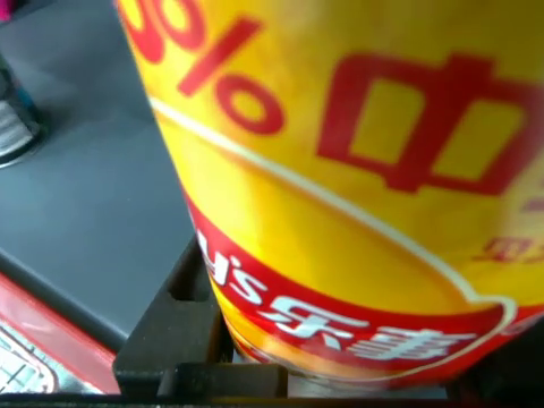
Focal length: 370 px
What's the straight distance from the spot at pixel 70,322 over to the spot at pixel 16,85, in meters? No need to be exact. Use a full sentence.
Between the spot at pixel 70,322 and the spot at pixel 16,85, the distance is 0.16 meters.
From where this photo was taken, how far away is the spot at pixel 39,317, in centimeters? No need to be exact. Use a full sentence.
The spot at pixel 39,317 sits 23 centimeters from the camera.
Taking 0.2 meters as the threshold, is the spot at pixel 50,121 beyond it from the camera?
yes
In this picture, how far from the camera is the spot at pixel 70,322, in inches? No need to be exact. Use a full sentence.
The z-distance from the camera to the spot at pixel 70,322 is 9 inches.
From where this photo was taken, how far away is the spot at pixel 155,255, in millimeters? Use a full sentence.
The spot at pixel 155,255 has a depth from the camera of 243 millimeters.
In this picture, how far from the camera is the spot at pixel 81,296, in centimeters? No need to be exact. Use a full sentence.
The distance between the lens and the spot at pixel 81,296 is 23 centimeters.
